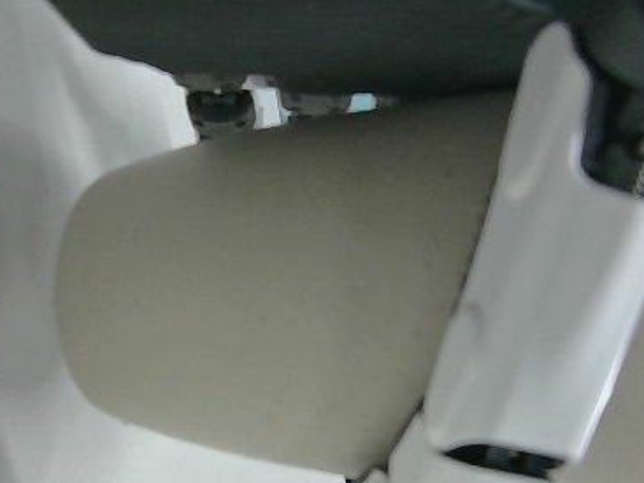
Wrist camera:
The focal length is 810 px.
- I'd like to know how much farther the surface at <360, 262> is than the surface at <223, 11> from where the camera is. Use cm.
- 2.3 cm
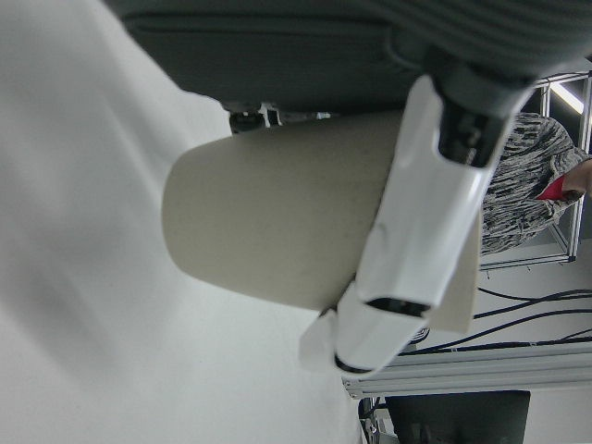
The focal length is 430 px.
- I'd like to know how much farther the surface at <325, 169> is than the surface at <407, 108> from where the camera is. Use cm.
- 3.1 cm
